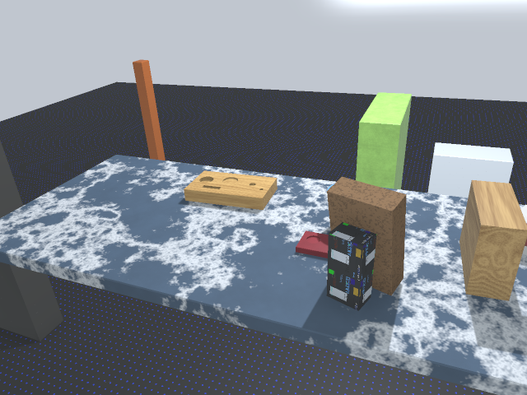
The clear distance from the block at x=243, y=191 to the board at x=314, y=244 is 0.142 metres.
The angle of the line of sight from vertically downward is 62°.
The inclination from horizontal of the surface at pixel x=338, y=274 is 90°.
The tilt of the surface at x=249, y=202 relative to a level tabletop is 90°.
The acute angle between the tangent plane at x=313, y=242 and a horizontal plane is 6°.
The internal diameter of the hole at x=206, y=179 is 0.036 metres.
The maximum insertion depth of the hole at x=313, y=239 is 0.003 metres.
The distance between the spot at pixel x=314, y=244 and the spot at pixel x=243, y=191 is 0.249 metres.
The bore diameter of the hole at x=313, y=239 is 0.027 metres.
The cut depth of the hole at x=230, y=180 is 0.004 metres.
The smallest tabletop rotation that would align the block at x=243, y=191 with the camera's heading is 70°.
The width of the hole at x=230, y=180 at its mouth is 0.038 metres.
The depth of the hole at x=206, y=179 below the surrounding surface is 0.009 metres.
